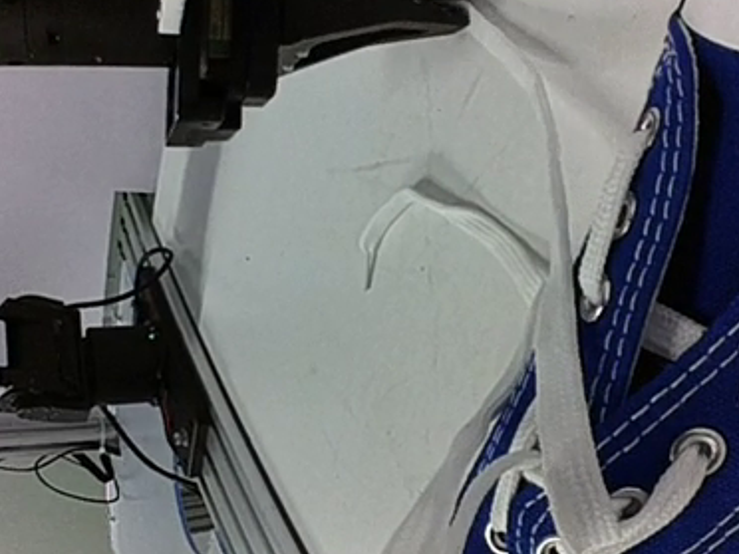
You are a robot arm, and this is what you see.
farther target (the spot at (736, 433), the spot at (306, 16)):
the spot at (306, 16)
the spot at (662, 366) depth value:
0.114 metres
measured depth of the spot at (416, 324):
0.265 metres
